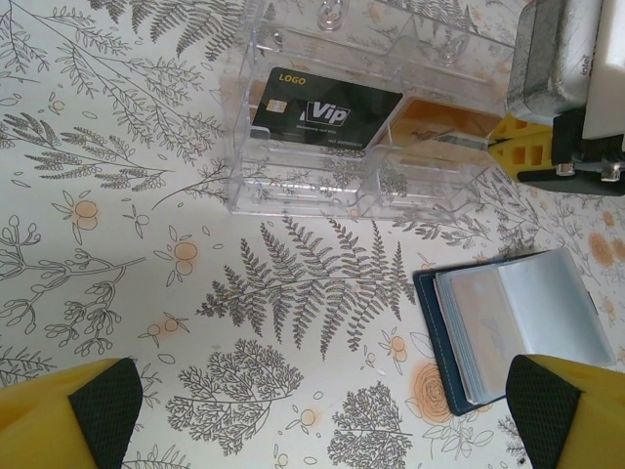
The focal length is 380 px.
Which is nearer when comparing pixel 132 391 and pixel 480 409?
pixel 132 391

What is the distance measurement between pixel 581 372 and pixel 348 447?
0.598ft

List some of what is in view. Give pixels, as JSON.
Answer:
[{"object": "clear box", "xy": [361, 127]}]

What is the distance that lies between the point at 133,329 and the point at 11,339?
0.052 meters

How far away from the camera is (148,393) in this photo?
19.3 cm

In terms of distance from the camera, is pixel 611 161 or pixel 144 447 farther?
pixel 144 447

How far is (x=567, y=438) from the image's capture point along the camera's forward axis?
0.073m

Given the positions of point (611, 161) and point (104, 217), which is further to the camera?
point (104, 217)

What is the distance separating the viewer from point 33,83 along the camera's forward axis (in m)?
0.220

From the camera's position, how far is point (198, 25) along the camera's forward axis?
285 millimetres

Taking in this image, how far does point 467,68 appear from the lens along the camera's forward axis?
42.5 centimetres

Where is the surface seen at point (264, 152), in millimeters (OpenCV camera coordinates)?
(-37, -59, 271)

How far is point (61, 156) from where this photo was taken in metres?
0.213

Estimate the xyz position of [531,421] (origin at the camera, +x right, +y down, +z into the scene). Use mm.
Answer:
(49, 42, 85)

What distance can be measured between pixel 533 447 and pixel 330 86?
0.190 metres

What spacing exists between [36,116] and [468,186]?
1.096 ft

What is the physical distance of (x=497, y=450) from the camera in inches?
10.68

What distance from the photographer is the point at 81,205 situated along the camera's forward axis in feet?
0.687
